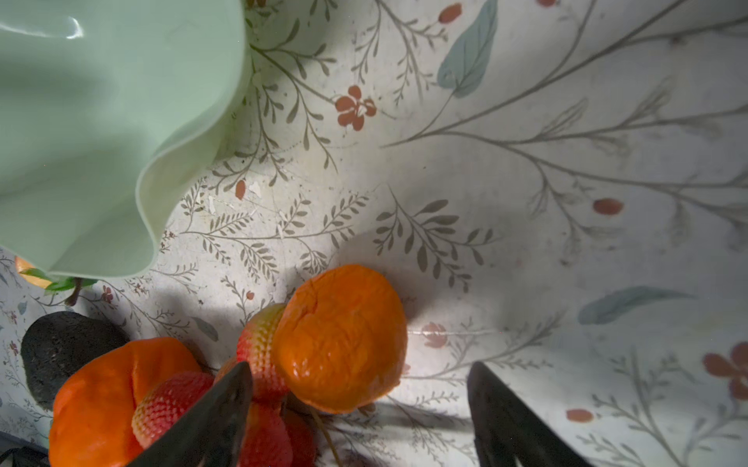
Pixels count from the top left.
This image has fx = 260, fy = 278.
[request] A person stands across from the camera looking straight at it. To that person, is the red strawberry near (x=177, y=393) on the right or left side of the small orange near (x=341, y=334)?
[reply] Right.
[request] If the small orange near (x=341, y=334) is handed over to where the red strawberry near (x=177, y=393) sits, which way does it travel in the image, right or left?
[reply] Left.
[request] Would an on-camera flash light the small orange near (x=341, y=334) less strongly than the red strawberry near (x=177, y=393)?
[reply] No.
